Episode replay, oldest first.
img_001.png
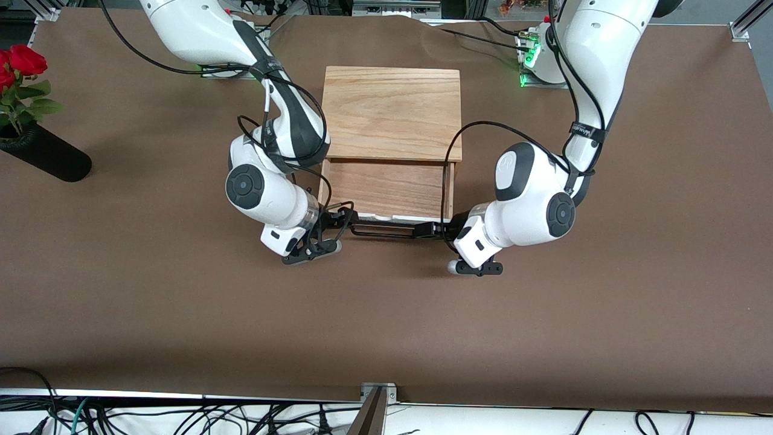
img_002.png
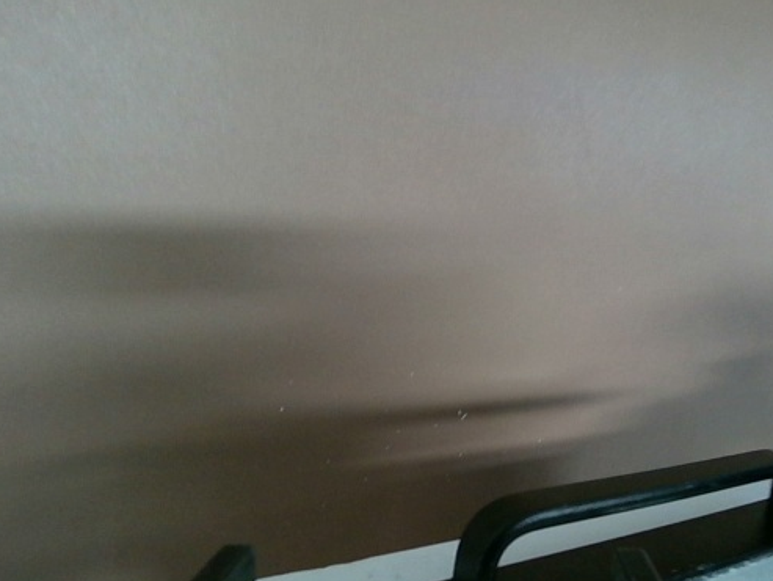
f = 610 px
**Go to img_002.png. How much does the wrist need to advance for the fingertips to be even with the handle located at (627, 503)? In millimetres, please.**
Roughly 40 mm

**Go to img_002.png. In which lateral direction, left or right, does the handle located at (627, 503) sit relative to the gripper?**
Right

